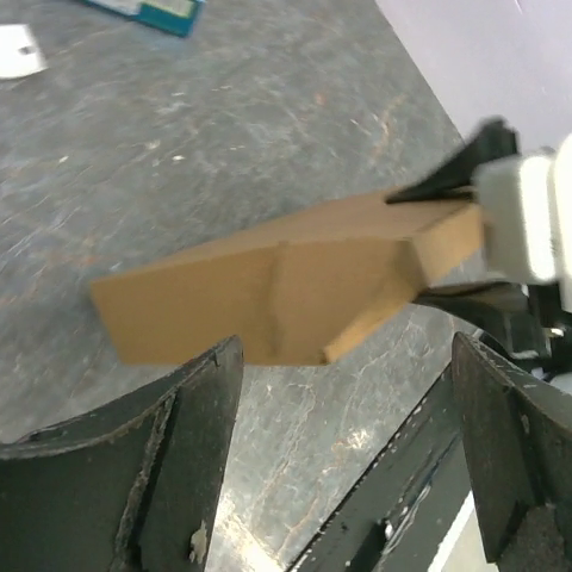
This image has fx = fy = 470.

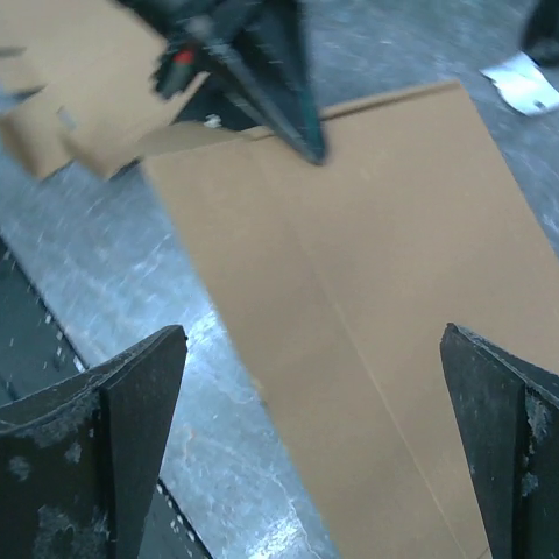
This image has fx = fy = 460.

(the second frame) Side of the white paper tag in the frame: right.
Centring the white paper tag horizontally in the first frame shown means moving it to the right.
